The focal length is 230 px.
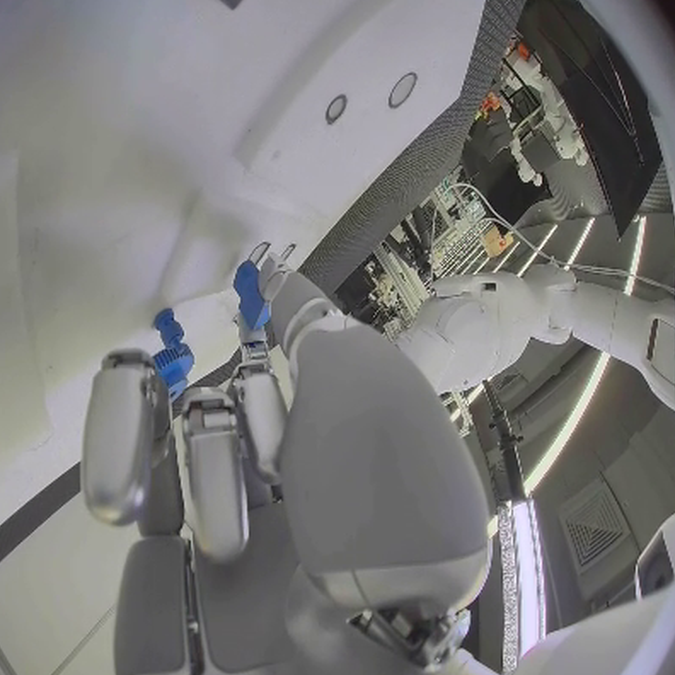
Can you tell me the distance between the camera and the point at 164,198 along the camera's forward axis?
0.065 m

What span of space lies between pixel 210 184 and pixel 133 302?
0.195 ft

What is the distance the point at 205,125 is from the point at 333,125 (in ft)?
0.218

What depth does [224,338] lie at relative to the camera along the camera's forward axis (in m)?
0.238

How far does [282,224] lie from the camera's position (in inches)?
5.69

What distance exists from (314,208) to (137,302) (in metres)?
0.128

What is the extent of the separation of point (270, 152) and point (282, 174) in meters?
0.019

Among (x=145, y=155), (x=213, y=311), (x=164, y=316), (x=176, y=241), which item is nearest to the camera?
(x=145, y=155)

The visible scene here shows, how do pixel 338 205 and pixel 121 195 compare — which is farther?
pixel 338 205

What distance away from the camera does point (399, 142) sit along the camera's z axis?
0.542 feet

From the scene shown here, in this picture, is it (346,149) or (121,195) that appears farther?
(346,149)

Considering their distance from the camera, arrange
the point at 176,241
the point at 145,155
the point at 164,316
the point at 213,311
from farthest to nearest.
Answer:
1. the point at 213,311
2. the point at 164,316
3. the point at 176,241
4. the point at 145,155

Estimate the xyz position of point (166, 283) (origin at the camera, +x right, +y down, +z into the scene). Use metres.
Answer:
(-0.087, -0.024, 0.098)

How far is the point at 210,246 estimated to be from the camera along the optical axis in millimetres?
106

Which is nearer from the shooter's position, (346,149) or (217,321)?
(346,149)

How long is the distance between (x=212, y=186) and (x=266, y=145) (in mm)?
26

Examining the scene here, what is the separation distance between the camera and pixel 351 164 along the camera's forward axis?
15.0 centimetres

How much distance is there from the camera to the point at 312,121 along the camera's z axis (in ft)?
0.293

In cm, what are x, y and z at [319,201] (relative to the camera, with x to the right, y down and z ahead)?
(-1.2, -8.1, 16.2)

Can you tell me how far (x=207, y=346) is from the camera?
0.701 ft

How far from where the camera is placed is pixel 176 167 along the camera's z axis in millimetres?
60

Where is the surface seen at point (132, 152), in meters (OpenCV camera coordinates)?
(-0.057, -0.046, 0.043)

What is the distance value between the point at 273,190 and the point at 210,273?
5.5 cm
